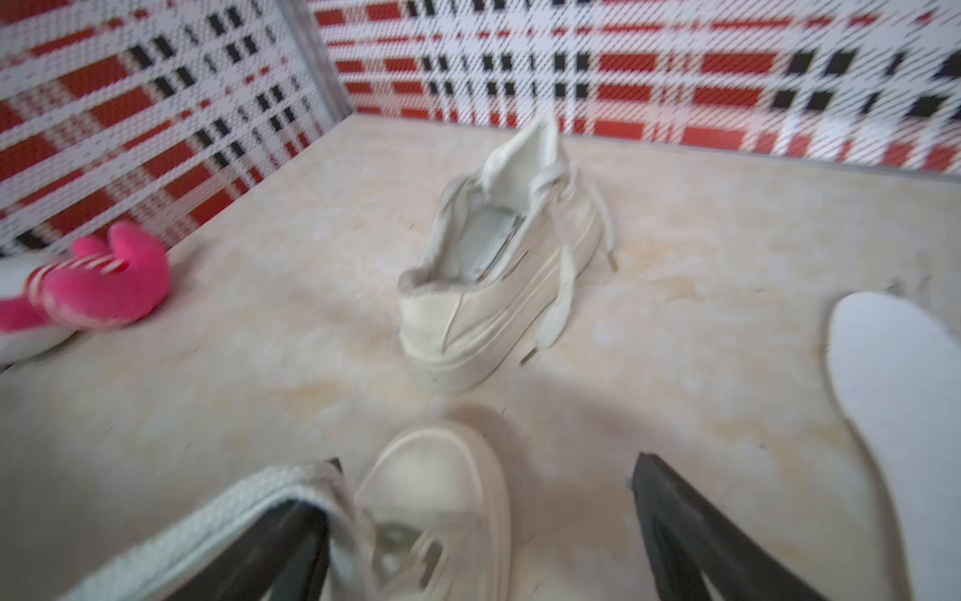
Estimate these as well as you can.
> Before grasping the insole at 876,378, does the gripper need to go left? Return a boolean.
False
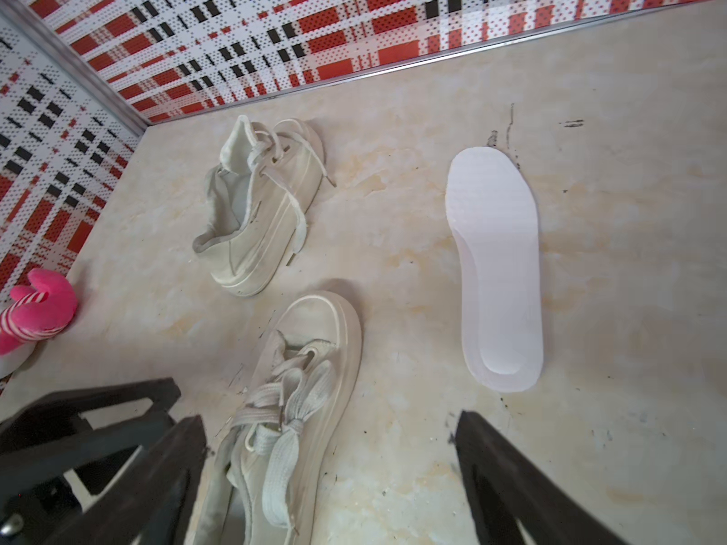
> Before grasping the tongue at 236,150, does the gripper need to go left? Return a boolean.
True
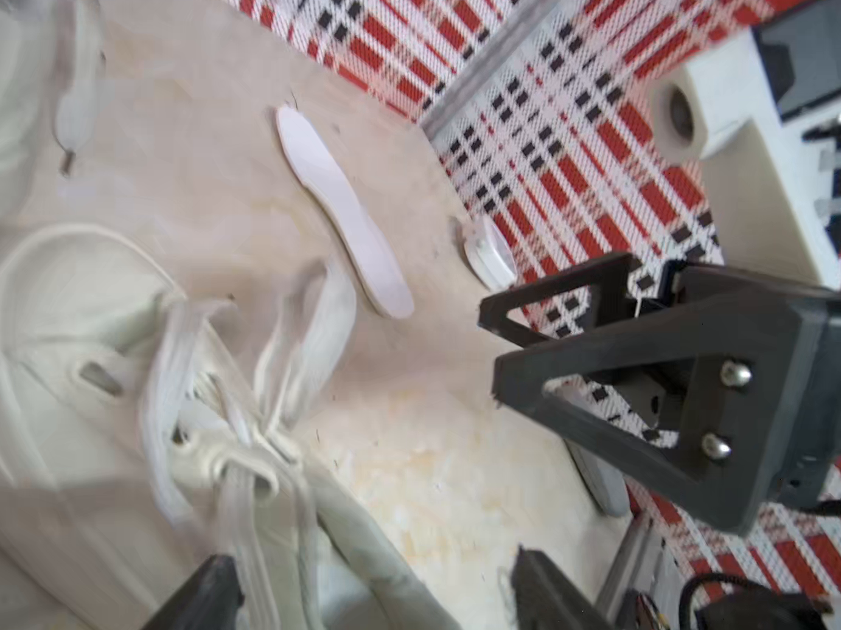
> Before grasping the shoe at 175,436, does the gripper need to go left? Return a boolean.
True
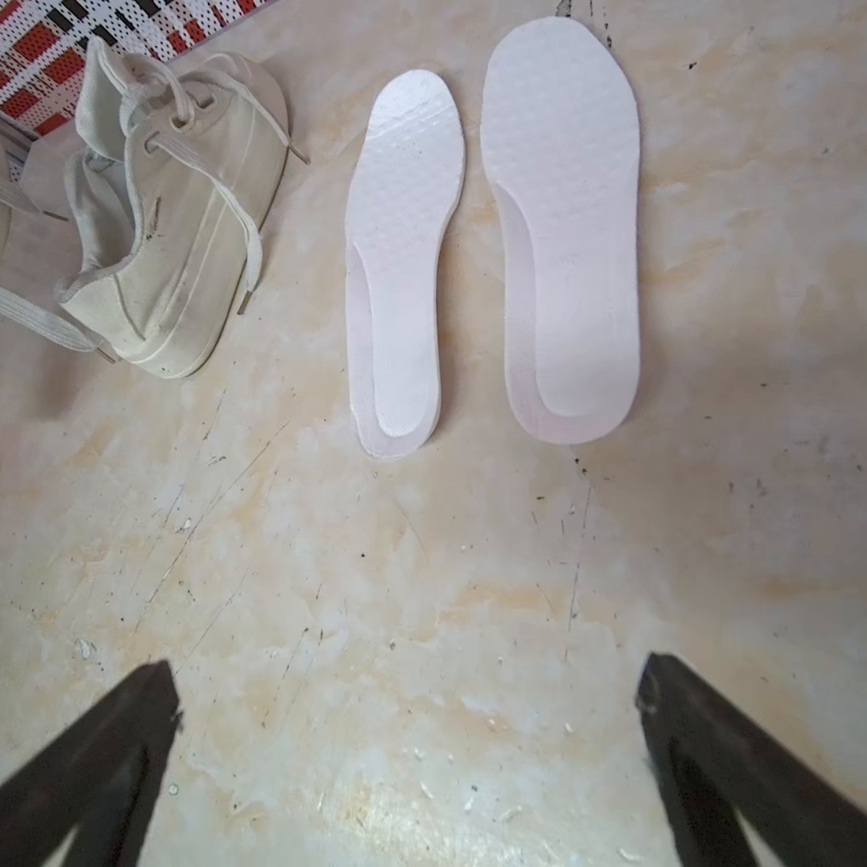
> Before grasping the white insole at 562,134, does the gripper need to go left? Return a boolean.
False
